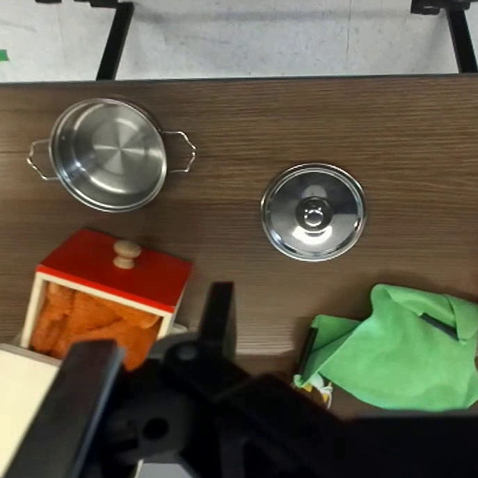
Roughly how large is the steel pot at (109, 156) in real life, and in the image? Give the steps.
True span ≈ 10.1 cm
Edges: (76, 198), (136, 105)
Apparent span = √((136 − 76)² + (198 − 105)²) = 111 px
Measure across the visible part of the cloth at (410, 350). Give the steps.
True span ≈ 17.8 cm
Edges: (313, 334), (475, 362)
Apparent span = √((475 − 313)² + (362 − 334)²) = 164 px
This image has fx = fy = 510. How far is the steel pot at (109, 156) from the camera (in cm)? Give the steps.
Depth = focal length × true span ÷ apparent span = 510 × 10.1 ÷ 111 = 46.4 cm
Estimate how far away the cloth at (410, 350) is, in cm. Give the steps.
Depth = focal length × true span ÷ apparent span = 510 × 17.8 ÷ 164 = 55.4 cm
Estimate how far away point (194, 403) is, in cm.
10.4
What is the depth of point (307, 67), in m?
1.187
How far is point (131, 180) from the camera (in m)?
0.481
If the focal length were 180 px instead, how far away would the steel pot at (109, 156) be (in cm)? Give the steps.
Depth = focal length × true span ÷ apparent span = 180 × 10.1 ÷ 111 = 16.4 cm
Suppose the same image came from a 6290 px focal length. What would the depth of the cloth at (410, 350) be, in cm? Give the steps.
Depth = focal length × true span ÷ apparent span = 6290 × 17.8 ÷ 164 = 682.7 cm
